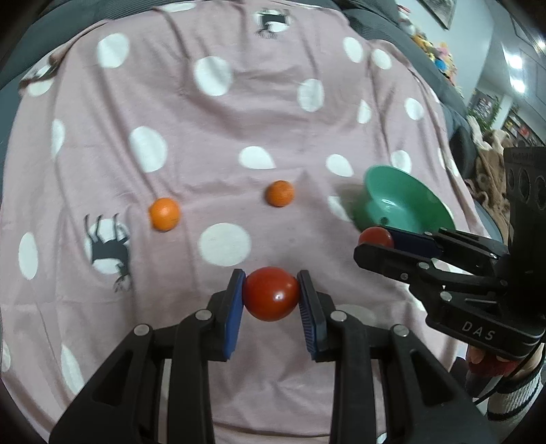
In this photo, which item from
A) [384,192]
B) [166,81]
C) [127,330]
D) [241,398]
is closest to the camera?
[241,398]

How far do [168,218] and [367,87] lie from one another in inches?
22.00

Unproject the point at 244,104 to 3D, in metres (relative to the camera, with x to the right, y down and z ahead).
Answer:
(-0.048, -0.199, 0.308)

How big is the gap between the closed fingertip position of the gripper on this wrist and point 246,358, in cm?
10.1

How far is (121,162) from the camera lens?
0.222 meters

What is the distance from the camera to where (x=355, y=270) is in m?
0.253

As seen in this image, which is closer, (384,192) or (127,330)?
(127,330)

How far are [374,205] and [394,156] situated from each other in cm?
32.5

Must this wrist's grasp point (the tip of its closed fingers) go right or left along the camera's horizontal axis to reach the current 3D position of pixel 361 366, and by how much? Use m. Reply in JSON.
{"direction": "right", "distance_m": 0.027}

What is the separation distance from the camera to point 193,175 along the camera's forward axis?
11.35 inches

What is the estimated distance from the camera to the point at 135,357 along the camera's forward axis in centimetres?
4.7

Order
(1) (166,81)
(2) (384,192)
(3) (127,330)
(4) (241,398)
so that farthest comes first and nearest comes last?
(2) (384,192)
(1) (166,81)
(3) (127,330)
(4) (241,398)

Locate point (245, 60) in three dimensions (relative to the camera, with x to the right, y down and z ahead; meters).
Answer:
(-0.045, -0.264, 0.263)

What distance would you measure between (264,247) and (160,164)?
0.189 m

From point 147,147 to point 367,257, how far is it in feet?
0.970

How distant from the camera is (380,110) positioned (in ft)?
1.487

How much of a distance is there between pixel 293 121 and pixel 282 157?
0.254ft

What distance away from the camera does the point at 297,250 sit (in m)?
0.277

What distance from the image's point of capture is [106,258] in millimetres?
192

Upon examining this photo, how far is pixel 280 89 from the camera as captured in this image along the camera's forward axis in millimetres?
319

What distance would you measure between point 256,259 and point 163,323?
136 mm

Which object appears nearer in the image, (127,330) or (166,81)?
(127,330)

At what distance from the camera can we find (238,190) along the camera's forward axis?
12.56 inches

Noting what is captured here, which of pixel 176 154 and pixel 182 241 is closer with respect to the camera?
pixel 182 241

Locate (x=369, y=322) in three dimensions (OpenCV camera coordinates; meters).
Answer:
(0.101, 0.104, 0.187)

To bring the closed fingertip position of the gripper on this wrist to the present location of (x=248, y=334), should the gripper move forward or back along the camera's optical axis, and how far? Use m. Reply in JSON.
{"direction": "forward", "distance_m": 0.061}

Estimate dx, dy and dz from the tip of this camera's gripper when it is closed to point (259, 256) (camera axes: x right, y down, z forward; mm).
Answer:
(-17, 7, 132)
